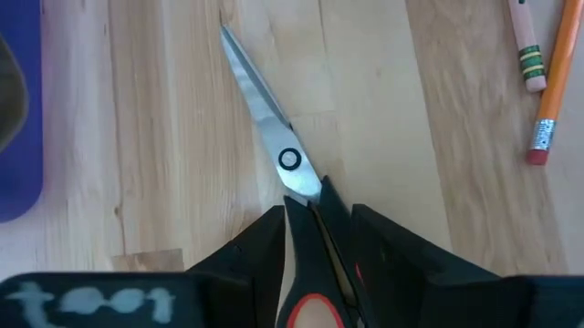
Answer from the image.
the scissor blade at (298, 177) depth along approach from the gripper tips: 3.6 centimetres
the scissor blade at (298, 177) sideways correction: Left by 0.8 centimetres
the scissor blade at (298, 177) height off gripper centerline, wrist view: Up by 0.2 centimetres
